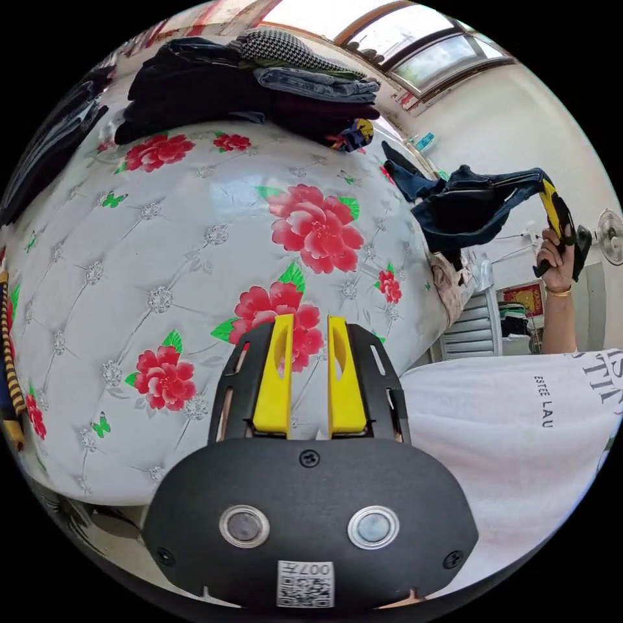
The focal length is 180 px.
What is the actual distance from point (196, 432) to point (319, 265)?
0.311m

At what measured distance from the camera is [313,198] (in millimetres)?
317

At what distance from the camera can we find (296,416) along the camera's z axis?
0.244 metres

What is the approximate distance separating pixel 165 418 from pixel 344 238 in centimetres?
41.3

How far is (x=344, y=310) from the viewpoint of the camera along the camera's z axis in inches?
12.16

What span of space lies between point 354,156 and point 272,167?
0.361m

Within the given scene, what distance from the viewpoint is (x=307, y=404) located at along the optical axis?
0.838 ft

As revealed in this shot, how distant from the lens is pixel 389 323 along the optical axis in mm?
360

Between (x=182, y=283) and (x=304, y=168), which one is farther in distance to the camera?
(x=304, y=168)

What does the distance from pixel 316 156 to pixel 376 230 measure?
0.820 ft

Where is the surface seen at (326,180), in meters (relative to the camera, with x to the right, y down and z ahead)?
(0.025, -0.310, 0.352)

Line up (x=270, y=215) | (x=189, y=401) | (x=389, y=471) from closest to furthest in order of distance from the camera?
(x=389, y=471) → (x=189, y=401) → (x=270, y=215)

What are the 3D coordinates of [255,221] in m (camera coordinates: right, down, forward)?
(-0.096, -0.148, 0.258)

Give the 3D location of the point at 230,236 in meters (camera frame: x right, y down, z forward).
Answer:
(-0.126, -0.116, 0.237)

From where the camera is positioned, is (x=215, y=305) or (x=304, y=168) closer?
(x=215, y=305)

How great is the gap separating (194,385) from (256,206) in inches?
11.13

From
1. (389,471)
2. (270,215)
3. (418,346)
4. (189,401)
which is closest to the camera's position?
(389,471)

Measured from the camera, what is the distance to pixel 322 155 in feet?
1.218

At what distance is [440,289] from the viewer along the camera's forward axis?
494 millimetres

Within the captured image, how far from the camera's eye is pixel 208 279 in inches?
8.60

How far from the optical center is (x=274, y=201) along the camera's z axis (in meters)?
0.278

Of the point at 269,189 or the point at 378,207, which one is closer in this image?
the point at 269,189

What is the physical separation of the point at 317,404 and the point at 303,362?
0.235 ft
